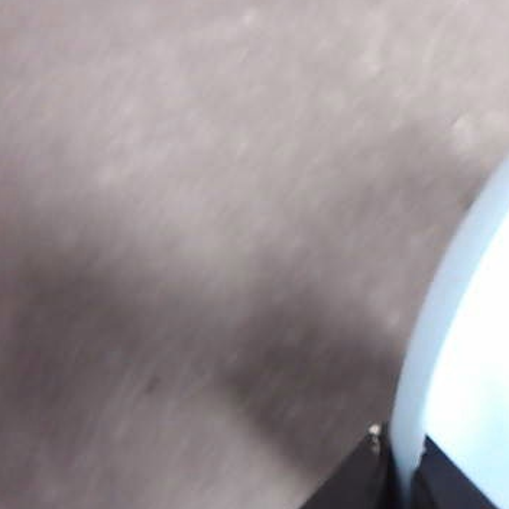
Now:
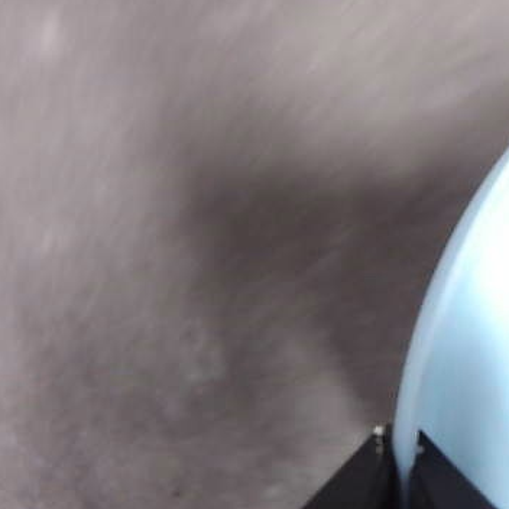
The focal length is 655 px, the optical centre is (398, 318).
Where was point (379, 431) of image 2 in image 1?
on the gripper
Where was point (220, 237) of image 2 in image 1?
out of view
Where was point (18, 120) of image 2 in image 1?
out of view
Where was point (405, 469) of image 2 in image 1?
on the gripper
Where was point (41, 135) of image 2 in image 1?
out of view
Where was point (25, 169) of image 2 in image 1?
out of view
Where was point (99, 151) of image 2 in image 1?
out of view
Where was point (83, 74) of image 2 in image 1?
out of view
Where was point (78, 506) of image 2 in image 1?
out of view
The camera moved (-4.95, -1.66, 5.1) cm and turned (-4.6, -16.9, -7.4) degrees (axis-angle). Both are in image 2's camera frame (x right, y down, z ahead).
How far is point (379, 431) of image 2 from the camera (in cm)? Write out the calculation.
Same point in image 1: it moves with the camera, so can't triangulate
Depth by eye ~ 13.1 cm
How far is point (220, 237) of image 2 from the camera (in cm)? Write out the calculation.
Same point in image 1: out of view, so can't triangulate
Depth by eye ~ 25.4 cm
